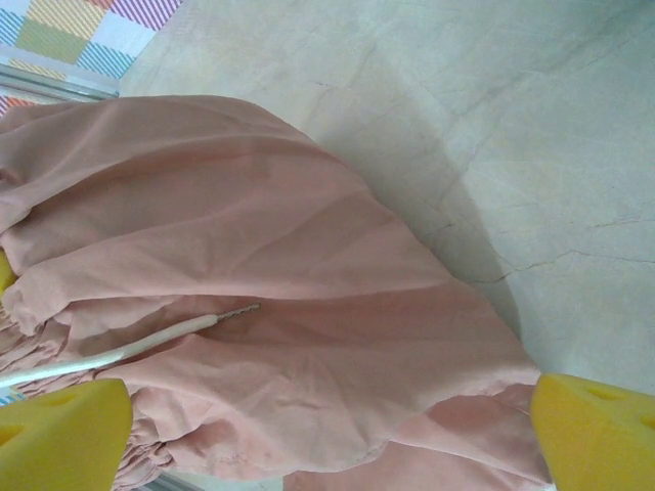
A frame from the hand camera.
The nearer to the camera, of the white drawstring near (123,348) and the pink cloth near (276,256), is the white drawstring.
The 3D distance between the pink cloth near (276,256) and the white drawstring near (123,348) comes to 2.9 in.
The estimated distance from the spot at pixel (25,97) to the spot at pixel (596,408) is 37.2 in.
